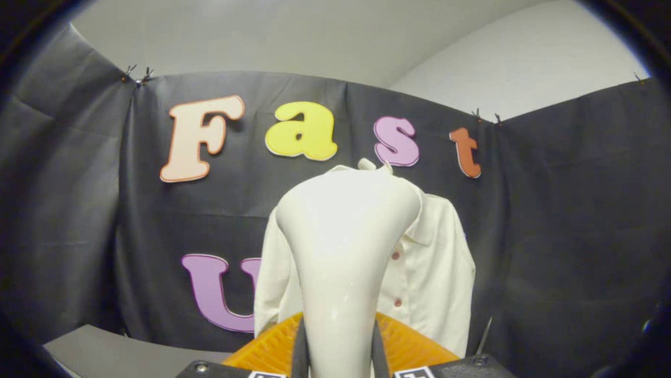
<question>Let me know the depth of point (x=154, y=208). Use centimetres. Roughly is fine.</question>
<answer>About 55 centimetres.</answer>
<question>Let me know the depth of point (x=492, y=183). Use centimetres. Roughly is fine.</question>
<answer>About 92 centimetres.</answer>
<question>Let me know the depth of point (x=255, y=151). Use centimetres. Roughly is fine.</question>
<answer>About 69 centimetres.</answer>
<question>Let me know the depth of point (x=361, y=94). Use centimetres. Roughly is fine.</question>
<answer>About 88 centimetres.</answer>
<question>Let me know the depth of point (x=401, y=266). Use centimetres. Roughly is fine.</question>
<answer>About 35 centimetres.</answer>
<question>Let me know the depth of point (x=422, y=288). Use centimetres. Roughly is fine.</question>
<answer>About 36 centimetres.</answer>
